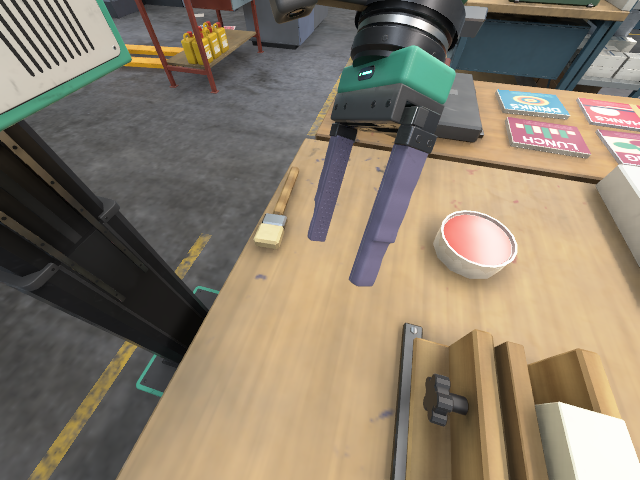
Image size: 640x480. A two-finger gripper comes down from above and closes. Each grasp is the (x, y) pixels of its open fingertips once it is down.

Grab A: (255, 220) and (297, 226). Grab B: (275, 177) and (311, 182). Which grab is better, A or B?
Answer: A

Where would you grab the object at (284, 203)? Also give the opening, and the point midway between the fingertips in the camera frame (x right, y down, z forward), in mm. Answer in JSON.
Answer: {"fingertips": [[273, 203], [293, 206]], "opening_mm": 39, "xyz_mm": [-69, -66, 482]}

